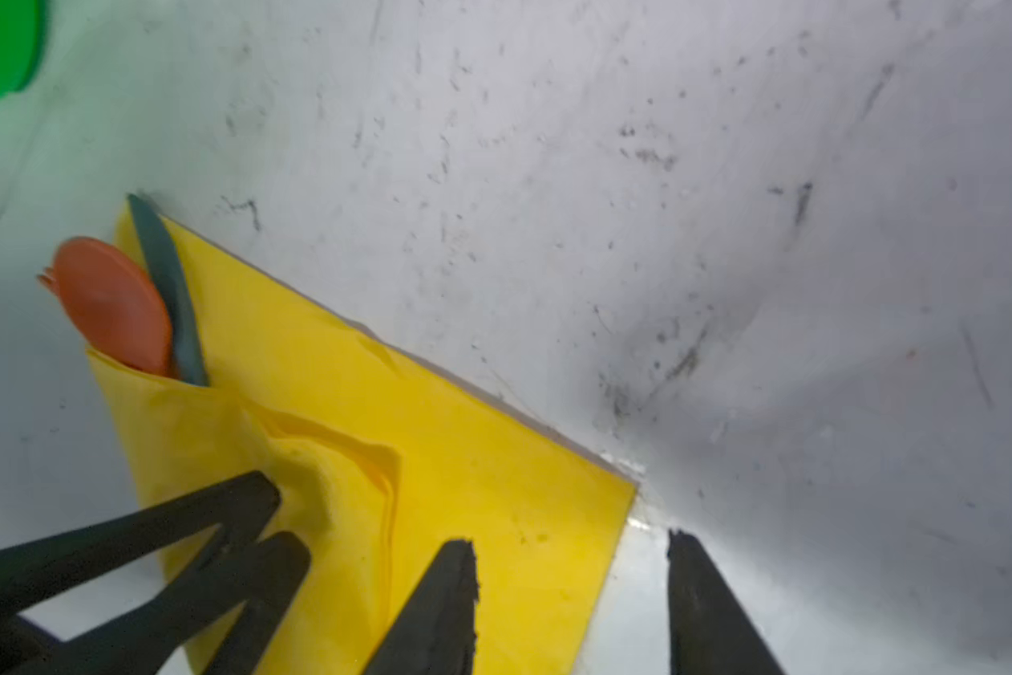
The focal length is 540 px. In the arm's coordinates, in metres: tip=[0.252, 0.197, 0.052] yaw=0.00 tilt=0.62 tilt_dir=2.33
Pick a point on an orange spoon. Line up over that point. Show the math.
Orange spoon: pixel (112, 303)
Where the gripper would land: (623, 485)
Offset right in the image ≈ -0.169 m
Offset up in the image ≈ 0.034 m
Image right, in the arm's axes = (cos(yaw), sin(yaw)) = (cos(0.00), sin(0.00)) = (1.000, 0.000)
Image up, in the arm's axes = (-sin(yaw), cos(yaw)) = (0.000, 1.000)
Move = offset right · image right + offset up · image up = -0.169 · (1.000, 0.000) + 0.034 · (0.000, 1.000) = (-0.169, 0.034) m
Goal = tip + move = (0.252, 0.197) + (-0.169, 0.034) = (0.083, 0.231) m
Distance to move = √((-0.169)² + 0.034²) = 0.172 m
Lined up before moving (within 0.02 m)? 0.172 ≥ 0.02, so no
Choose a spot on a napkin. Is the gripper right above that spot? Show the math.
Napkin: pixel (468, 481)
Where the gripper would land: (623, 485)
Offset right in the image ≈ -0.042 m
Offset up in the image ≈ -0.007 m
Image right, in the arm's axes = (cos(yaw), sin(yaw)) = (cos(0.00), sin(0.00)) = (1.000, 0.000)
Image up, in the arm's axes = (-sin(yaw), cos(yaw)) = (0.000, 1.000)
Move = offset right · image right + offset up · image up = -0.042 · (1.000, 0.000) + (-0.007) · (0.000, 1.000) = (-0.042, -0.007) m
Goal = tip + move = (0.252, 0.197) + (-0.042, -0.007) = (0.210, 0.190) m
Distance to move = √((-0.042)² + (-0.007)²) = 0.043 m
Lined up (within 0.02 m)? 0.043 ≥ 0.02, so no
